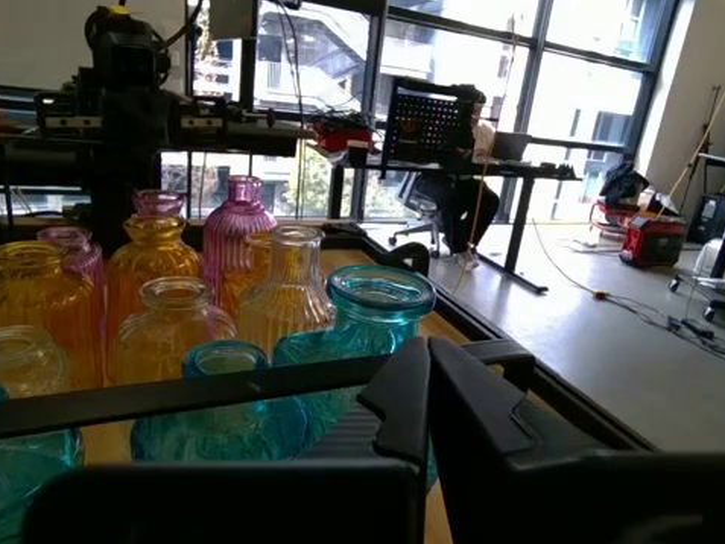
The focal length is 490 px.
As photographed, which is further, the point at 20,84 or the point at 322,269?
the point at 20,84

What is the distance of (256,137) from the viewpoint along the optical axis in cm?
114.0

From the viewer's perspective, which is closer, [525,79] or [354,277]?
[354,277]

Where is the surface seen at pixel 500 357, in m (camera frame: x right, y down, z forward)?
(0.043, 0.026, 0.150)

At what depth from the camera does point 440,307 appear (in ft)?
2.029

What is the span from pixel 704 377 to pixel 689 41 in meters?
3.676

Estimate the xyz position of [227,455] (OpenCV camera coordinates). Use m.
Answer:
(-0.048, 0.066, 0.178)

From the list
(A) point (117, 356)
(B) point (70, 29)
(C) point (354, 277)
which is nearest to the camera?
(C) point (354, 277)

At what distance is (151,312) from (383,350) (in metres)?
0.131

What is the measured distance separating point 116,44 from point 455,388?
57.6 centimetres

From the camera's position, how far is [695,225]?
480.0cm

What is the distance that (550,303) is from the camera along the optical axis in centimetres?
314.7

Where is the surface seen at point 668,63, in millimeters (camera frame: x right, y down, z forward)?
(2933, -2008, 4594)

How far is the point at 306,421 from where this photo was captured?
0.187 metres

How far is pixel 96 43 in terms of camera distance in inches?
21.56

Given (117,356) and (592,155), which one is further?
(592,155)

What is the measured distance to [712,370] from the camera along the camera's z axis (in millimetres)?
2435

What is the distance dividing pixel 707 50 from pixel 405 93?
391.3cm

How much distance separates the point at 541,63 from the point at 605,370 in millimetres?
3123

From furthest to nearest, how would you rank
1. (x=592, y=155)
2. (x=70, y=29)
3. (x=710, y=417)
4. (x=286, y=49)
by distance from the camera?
(x=592, y=155) → (x=286, y=49) → (x=70, y=29) → (x=710, y=417)

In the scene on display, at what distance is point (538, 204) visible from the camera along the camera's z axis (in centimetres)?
461.5

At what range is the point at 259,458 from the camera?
0.183 m

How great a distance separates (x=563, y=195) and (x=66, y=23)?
4.160 metres
